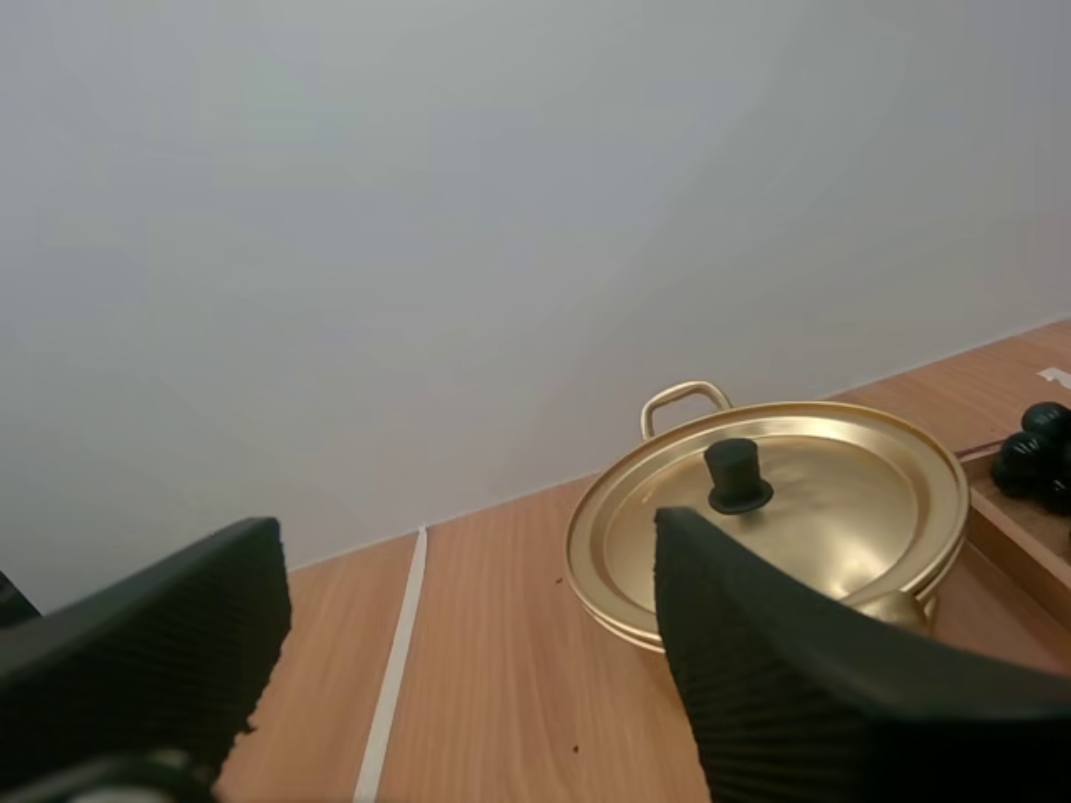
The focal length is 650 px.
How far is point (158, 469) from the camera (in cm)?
48.8
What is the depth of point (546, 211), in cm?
43.1
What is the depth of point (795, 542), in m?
0.252
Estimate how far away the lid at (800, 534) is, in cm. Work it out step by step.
Real span ≈ 16.3 cm
Edges: (579, 502), (956, 558)
Span in pixels = √((956 - 579)² + (558 - 502)²) = 381 px
Depth = focal length × real span / span in pixels = 650 × 16.3 / 381 = 27.8 cm
